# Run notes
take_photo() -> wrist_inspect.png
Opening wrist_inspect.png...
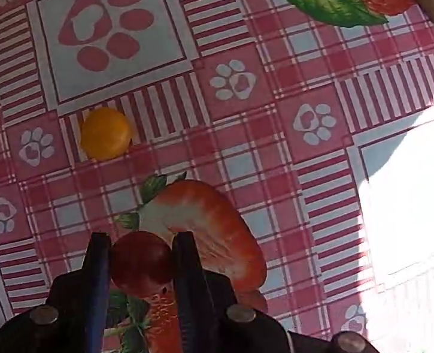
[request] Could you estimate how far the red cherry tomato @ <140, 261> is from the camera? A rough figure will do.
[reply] Approximately 4 inches.
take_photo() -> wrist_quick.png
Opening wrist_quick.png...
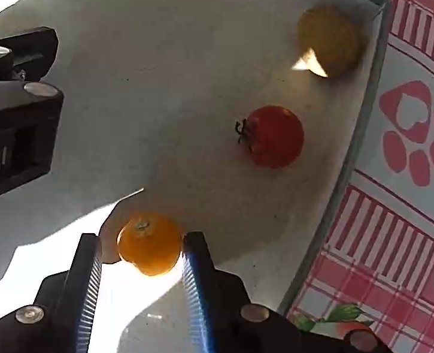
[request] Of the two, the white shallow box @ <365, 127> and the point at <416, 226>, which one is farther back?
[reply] The point at <416, 226>.
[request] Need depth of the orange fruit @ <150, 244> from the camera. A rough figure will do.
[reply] Approximately 4 inches.
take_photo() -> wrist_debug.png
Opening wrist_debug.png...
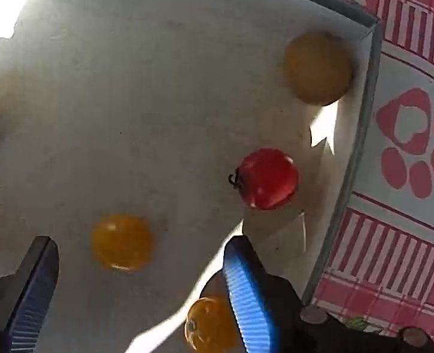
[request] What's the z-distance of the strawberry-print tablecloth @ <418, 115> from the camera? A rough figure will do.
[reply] Approximately 6 inches.
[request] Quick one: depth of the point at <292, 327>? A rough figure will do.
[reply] Approximately 3 inches.
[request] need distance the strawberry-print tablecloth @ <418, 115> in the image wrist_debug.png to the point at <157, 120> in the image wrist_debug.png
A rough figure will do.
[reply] Approximately 4 inches.
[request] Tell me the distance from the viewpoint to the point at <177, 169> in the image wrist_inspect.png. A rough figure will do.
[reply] Approximately 6 inches.
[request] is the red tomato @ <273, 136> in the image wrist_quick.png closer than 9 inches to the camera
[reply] Yes.
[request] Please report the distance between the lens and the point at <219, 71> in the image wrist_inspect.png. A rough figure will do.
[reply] Approximately 6 inches.
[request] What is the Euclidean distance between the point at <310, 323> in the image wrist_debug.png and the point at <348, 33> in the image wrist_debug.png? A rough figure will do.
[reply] Approximately 4 inches.
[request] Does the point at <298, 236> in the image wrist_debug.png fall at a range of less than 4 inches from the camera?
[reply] No.
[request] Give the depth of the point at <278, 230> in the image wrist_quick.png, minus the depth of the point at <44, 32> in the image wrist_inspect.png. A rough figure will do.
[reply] -1 inch.
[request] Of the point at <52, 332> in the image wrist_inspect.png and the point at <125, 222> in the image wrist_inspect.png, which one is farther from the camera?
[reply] The point at <125, 222> in the image wrist_inspect.png.
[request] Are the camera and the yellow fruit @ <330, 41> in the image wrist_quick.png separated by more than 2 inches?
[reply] Yes.
